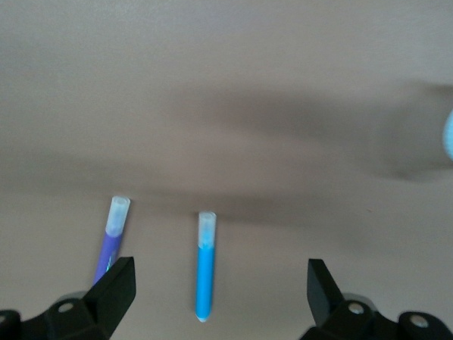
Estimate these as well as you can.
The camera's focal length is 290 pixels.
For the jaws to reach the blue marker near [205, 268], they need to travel 2.7 centimetres to the left, 6.4 centimetres down and 12.2 centimetres forward.
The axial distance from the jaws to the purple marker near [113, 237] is 10.5 centimetres.
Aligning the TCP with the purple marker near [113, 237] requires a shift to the left.
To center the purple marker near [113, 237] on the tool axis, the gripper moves 10.9 centimetres to the left and 2.4 centimetres down.
